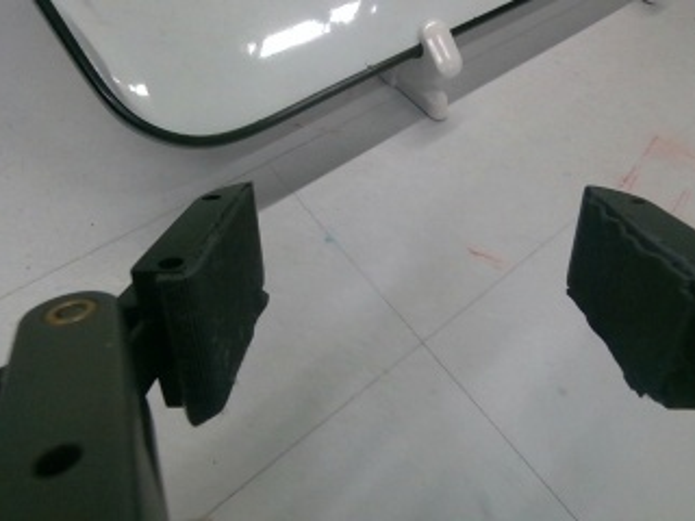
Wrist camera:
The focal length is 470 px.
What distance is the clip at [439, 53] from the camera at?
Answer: 17.6 centimetres
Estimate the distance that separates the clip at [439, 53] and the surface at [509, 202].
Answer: 6.4 centimetres
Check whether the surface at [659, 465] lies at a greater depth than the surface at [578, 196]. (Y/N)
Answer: N
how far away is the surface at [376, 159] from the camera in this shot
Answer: 19.2 centimetres
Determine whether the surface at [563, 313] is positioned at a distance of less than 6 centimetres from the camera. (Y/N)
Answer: N
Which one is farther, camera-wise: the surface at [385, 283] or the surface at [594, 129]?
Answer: the surface at [594, 129]
